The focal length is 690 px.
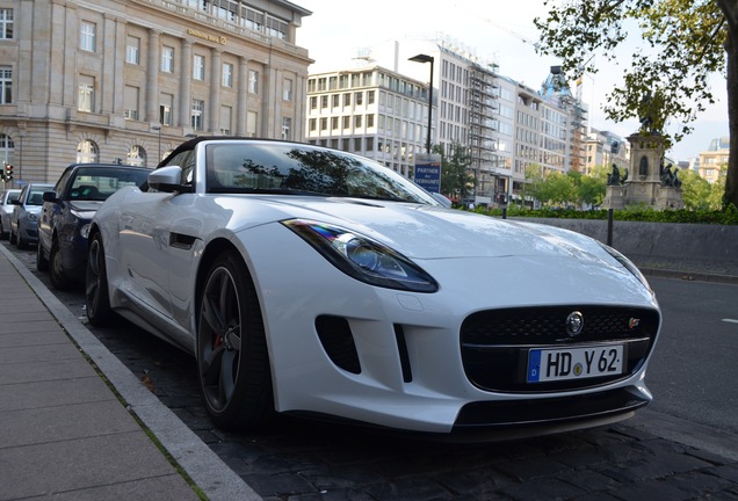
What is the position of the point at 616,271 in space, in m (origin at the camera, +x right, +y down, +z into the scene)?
(1.10, 0.10, 3.08)

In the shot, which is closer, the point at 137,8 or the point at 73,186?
the point at 73,186

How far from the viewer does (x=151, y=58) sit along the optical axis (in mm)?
62062

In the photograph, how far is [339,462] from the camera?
9.02ft

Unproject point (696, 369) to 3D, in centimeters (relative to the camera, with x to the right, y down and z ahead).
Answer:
(242, 88, 509)

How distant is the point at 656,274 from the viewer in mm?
13930

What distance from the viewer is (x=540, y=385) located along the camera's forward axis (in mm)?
2537

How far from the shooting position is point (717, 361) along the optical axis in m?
5.39

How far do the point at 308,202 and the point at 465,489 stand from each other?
60.3 inches

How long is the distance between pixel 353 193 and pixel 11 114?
58.2 metres

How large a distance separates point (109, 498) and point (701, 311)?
24.8 feet

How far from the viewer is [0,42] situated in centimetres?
5378

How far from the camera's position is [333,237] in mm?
2715

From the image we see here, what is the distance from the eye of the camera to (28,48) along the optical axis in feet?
176

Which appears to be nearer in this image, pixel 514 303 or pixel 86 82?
pixel 514 303

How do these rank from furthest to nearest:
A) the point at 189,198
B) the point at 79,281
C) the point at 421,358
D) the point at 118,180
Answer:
the point at 118,180 > the point at 79,281 > the point at 189,198 > the point at 421,358

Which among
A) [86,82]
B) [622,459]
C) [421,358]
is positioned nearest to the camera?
[421,358]

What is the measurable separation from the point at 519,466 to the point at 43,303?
5.41 m

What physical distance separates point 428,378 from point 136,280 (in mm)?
2636

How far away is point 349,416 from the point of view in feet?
8.36

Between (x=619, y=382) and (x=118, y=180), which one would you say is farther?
(x=118, y=180)

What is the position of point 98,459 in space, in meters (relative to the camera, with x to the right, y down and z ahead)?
(-1.03, 0.80, 2.62)

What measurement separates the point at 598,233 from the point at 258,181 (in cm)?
1424
